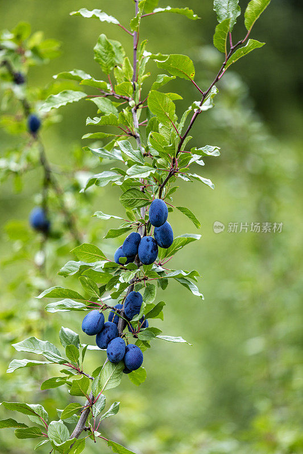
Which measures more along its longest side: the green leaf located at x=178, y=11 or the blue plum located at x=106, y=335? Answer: the green leaf
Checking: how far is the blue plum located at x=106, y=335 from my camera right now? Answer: 795 millimetres
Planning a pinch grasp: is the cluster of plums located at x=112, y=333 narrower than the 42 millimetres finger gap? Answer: no
